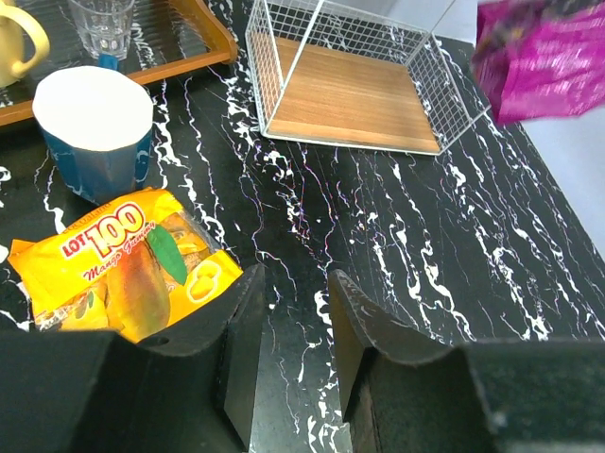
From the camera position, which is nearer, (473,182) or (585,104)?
(585,104)

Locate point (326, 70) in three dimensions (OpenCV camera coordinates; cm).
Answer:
(3.5, -24.9, 57.2)

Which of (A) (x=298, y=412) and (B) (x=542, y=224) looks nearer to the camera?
(A) (x=298, y=412)

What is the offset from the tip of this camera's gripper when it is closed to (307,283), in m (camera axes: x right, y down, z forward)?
(0.006, 0.040, 0.262)

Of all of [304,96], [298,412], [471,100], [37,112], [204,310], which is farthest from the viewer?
[471,100]

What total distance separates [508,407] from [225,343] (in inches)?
2.27

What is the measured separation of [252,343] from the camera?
12.3 cm

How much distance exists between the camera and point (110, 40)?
402 mm

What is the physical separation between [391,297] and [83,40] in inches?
17.98

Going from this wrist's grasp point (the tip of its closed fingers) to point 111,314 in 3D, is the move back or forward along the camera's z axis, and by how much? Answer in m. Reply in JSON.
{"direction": "forward", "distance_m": 0.129}

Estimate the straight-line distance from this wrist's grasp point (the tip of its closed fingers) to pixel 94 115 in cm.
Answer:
23.0

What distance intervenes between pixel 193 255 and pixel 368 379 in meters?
0.24

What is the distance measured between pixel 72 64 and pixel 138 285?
0.970 feet

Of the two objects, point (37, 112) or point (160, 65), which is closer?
point (37, 112)

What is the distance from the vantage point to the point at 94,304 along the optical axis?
283 mm

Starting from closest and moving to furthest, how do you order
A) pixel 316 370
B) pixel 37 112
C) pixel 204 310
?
pixel 204 310
pixel 37 112
pixel 316 370

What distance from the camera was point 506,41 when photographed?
0.27m

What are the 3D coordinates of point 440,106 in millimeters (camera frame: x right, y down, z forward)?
(248, -226, 667)

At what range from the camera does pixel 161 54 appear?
1.560 ft

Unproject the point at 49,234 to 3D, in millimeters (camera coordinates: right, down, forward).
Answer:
(-233, 4, 334)

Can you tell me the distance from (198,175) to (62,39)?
0.22 metres

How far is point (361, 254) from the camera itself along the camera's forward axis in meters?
0.46

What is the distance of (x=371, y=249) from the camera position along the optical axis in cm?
46.5

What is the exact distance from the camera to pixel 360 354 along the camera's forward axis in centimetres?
9.0

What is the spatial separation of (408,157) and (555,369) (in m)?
0.57

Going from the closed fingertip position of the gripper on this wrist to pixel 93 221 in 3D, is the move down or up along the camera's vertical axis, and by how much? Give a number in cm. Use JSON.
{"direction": "up", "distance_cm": 2.7}

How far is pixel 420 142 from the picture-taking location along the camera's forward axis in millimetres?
580
